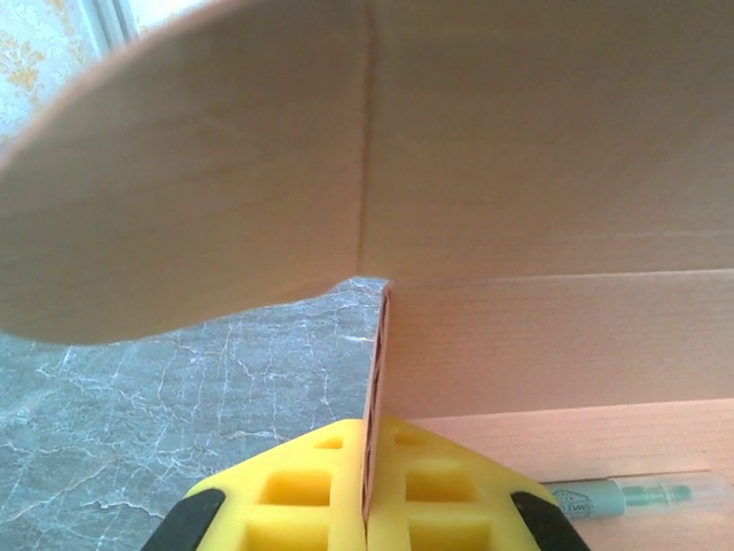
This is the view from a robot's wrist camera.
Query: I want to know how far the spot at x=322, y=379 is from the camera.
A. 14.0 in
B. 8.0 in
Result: B
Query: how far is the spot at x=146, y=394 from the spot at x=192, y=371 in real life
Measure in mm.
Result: 21 mm.
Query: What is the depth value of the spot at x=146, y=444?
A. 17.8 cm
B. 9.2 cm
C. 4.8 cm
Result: A
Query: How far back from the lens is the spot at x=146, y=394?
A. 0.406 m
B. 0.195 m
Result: B
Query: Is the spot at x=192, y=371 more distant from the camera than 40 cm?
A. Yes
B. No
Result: B
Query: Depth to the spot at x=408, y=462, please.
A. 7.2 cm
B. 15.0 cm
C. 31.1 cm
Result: A
